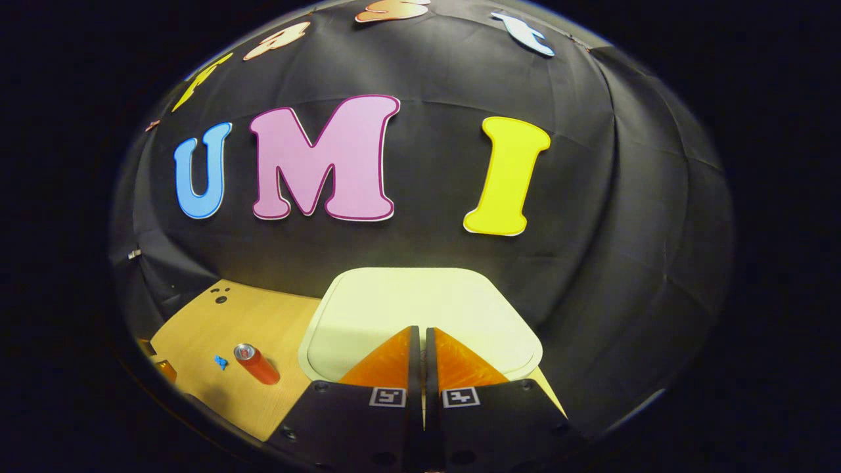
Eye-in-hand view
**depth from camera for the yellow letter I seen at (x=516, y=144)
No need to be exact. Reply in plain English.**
The camera is 0.37m from the yellow letter I seen at (x=516, y=144).

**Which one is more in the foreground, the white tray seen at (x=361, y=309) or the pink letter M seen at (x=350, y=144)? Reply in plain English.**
The white tray, by the look of it.

